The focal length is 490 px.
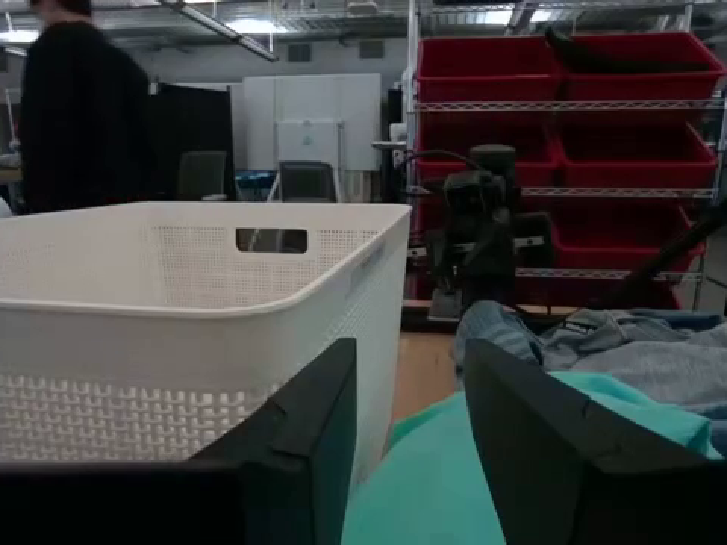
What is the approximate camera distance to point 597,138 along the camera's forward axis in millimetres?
2047

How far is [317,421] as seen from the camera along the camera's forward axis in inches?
2.66

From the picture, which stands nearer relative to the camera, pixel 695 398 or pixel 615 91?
pixel 695 398

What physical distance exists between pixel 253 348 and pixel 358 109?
15.983ft

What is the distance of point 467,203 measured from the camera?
57.4 centimetres

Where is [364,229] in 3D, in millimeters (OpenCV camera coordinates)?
(1, -43, 487)

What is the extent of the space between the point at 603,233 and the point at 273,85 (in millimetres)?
3784

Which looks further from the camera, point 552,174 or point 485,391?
point 552,174

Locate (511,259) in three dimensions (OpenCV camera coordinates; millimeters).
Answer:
(165, -14, 545)

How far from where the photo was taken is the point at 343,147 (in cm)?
476.5

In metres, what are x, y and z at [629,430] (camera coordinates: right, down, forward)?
(0.036, 0.021, 0.065)

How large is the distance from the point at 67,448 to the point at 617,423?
0.163m

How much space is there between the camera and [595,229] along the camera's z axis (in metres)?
2.067

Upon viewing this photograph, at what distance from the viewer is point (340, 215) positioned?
19.34 inches

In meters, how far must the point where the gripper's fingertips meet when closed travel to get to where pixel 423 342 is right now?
0.622

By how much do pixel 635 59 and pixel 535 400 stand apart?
2119mm

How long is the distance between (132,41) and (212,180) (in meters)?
2.505

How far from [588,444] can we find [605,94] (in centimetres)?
209.5

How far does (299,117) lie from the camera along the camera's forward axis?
4.836 m

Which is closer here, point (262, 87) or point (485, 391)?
point (485, 391)

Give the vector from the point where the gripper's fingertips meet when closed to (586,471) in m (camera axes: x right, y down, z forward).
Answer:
(0.015, 0.004, -0.050)

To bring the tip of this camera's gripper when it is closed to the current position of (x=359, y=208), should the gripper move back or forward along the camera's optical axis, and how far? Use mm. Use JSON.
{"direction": "forward", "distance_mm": 377}

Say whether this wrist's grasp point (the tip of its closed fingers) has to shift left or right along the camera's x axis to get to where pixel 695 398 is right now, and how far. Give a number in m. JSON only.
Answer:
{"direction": "right", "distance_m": 0.238}

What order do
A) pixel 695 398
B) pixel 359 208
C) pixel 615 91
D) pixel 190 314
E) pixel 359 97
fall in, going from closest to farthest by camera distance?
pixel 190 314 < pixel 695 398 < pixel 359 208 < pixel 615 91 < pixel 359 97

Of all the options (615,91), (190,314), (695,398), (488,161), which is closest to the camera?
(190,314)

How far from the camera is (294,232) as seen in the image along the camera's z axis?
51.6 centimetres

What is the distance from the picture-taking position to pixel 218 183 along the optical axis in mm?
3773
